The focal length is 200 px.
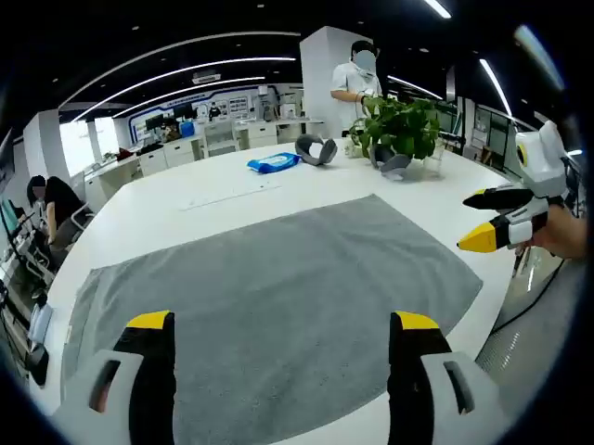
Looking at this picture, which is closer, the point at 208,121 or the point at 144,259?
the point at 144,259

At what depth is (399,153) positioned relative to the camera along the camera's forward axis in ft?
1.884

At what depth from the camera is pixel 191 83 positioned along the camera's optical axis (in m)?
4.153

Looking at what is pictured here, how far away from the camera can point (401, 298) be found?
0.699 ft

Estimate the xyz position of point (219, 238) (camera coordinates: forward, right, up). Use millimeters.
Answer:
(347, -129, -24)

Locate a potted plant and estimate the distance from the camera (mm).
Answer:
[401, 127], 532 mm

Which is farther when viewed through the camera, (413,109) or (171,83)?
(171,83)

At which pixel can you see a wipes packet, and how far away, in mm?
(274, 163), 657 mm

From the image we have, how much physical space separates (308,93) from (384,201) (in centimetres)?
367.1

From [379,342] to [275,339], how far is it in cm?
11.4

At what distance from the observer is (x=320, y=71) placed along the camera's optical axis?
8.539 feet

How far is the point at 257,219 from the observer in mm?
399

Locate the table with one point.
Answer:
(186, 190)

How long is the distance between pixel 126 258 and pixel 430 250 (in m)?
0.593

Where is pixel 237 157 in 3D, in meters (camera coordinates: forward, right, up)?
(0.884, -0.252, 0.330)

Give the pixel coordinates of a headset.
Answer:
[316, 150]

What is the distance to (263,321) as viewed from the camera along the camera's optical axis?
8.13 inches

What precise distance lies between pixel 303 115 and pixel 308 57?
4.486ft

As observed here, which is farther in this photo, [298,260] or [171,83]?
[171,83]

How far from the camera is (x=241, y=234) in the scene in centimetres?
35.6

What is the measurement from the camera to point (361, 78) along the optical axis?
1.248 meters

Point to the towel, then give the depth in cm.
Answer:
[278, 297], 23.6 cm
